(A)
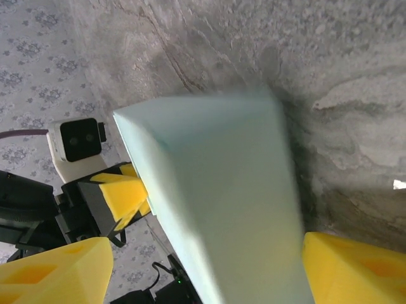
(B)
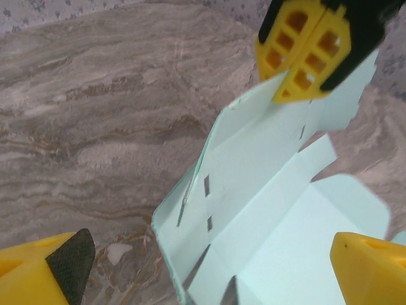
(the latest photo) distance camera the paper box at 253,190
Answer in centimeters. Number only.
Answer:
23.8
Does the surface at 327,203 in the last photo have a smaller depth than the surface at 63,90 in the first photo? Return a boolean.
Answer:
True
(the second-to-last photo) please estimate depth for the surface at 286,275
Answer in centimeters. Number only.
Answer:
9.9
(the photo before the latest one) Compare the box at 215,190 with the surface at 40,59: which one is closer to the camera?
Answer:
box at 215,190
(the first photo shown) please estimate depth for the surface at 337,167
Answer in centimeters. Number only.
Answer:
8.6
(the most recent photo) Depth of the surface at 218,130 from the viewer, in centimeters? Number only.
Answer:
12.2
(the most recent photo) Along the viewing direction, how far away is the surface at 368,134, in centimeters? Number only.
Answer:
42.3
